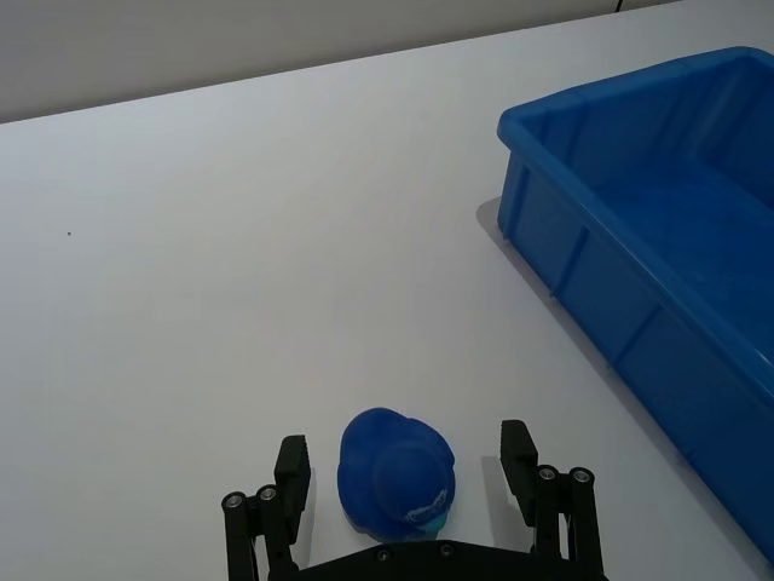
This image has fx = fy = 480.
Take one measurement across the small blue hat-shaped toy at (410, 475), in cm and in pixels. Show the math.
Actual size: about 4.4 cm
Edge pixels: (338, 475), (454, 475)
Size in the image = 454 - 338 = 116 px
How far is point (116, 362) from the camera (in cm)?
23.2
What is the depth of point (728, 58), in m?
0.271
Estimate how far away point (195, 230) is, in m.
0.285
